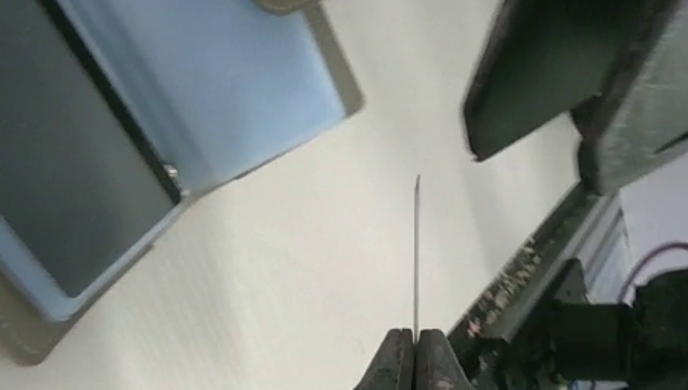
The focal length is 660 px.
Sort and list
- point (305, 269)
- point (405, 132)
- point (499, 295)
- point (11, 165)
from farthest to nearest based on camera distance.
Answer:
point (499, 295) → point (405, 132) → point (305, 269) → point (11, 165)

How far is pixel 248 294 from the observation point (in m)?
0.27

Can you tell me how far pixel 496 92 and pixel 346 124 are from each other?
0.20 m

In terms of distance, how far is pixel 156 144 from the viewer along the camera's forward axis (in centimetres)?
23.3

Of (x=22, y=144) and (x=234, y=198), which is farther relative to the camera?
(x=234, y=198)

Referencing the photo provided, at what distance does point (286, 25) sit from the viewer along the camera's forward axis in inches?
9.04

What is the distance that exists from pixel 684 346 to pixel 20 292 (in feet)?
1.30

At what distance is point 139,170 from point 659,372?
1.233 ft

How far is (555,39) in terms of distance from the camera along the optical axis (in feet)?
0.49

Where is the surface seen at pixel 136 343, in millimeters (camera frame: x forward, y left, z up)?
(227, 69, -50)

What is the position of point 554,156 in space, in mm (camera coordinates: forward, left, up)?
(594, -193, 35)

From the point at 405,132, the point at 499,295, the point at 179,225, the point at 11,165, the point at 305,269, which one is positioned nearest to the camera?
the point at 11,165

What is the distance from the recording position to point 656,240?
2.488 feet

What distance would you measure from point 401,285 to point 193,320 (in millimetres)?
145

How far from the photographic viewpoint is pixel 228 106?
236 mm

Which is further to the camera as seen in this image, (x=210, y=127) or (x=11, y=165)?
(x=210, y=127)

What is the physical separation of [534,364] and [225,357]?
29.6cm

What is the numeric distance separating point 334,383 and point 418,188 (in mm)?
133

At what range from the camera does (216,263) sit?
10.22 inches

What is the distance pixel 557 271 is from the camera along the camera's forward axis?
0.56 meters

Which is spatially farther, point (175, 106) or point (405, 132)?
point (405, 132)

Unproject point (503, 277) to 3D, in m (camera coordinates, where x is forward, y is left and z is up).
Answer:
(0.477, -0.119, -0.061)

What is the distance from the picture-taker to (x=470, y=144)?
0.14 m
